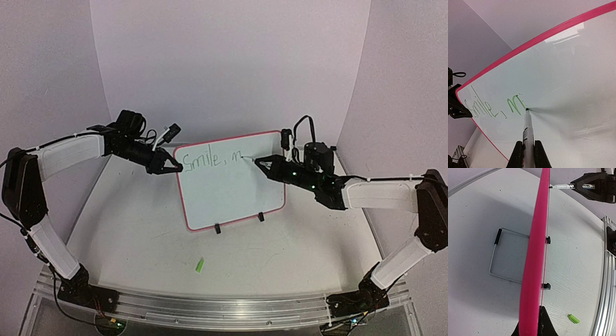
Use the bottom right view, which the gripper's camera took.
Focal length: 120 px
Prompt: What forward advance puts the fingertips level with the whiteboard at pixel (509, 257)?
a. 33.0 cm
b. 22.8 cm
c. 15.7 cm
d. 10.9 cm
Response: b

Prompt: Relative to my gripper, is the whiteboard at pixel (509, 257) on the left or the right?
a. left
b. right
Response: a

